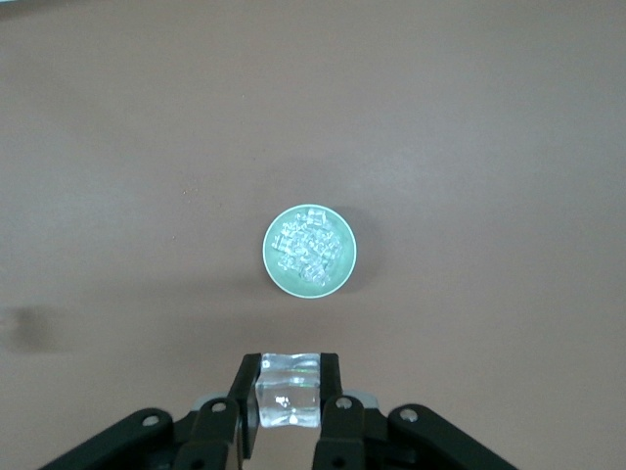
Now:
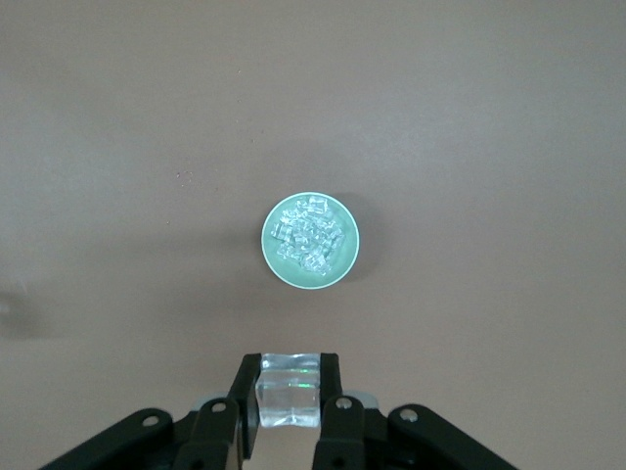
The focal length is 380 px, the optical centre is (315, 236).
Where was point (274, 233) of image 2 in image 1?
[275, 245]
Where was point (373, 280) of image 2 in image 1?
[371, 291]
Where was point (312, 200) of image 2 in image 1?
[311, 212]
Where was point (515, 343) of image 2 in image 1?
[515, 352]
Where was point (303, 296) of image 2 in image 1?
[304, 307]
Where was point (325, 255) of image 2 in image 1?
[324, 265]
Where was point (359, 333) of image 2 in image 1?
[359, 344]
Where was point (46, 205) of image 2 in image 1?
[59, 222]
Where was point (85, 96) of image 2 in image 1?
[100, 120]
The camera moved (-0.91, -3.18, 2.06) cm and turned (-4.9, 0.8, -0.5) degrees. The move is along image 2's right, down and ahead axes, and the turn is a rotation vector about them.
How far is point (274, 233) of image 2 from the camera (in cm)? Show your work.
Same point in image 1: (275, 245)
Lens distortion: small
Without the rotation = (275, 245) rotated by (4.9, -0.8, 0.5) degrees = (270, 212)
Disparity in y = 212 - 233 = -21 px
Pixels from centre = 212 - 236 = -24 px
Depth = (focal length · move down - pixels from centre · move ahead) / disparity = (380 · (-3.18) - (-24) · 2.06) / (-21) = (-1208.4 - (-49.44)) / (-21) = -1158.96 / (-21) = 55.2 cm
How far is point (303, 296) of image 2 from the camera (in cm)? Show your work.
Same point in image 1: (304, 307)
Lens distortion: small
Without the rotation = (304, 307) rotated by (4.9, -0.8, 0.5) degrees = (298, 274)
Disparity in y = 274 - 296 = -22 px
Pixels from centre = 274 - 236 = 38 px
Depth = (focal length · move down - pixels from centre · move ahead) / disparity = (380 · (-3.18) - 38 · 2.06) / (-22) = (-1208.4 - 78.28) / (-22) = -1286.68 / (-22) = 58.5 cm
